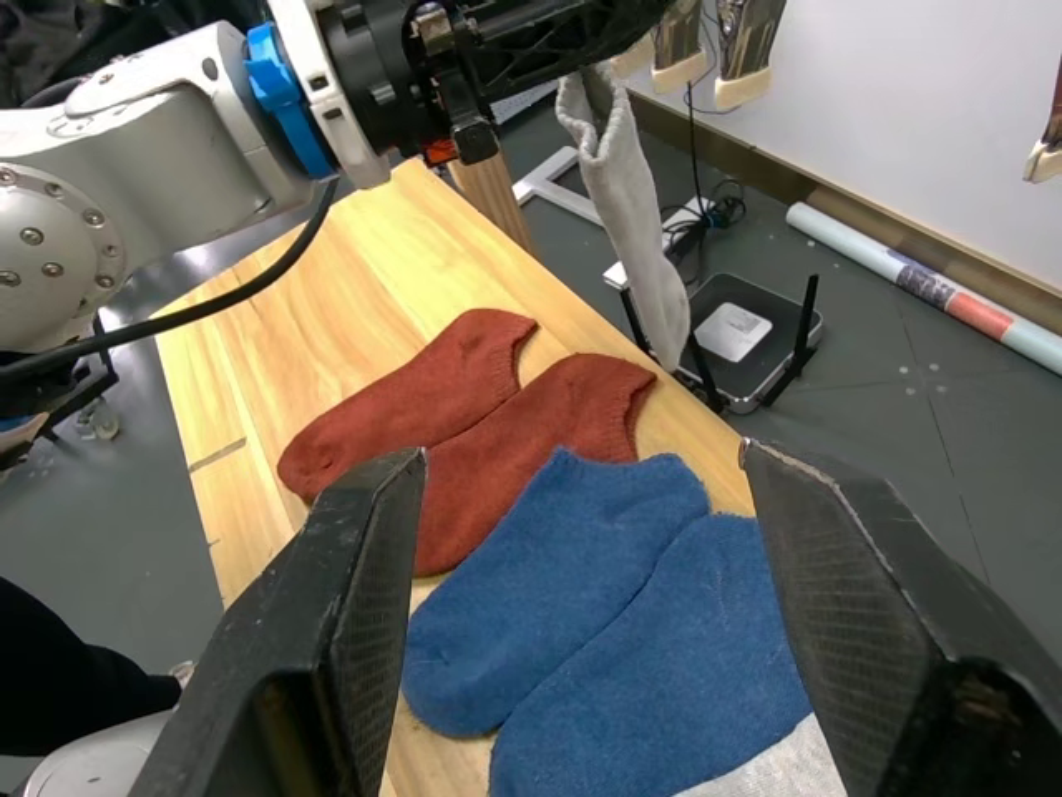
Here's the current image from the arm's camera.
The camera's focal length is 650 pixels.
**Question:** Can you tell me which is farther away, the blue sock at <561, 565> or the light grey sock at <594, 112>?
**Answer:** blue sock

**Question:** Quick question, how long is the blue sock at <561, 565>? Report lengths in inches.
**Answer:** 6.6

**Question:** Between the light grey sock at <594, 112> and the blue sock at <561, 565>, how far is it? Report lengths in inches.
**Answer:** 8.1

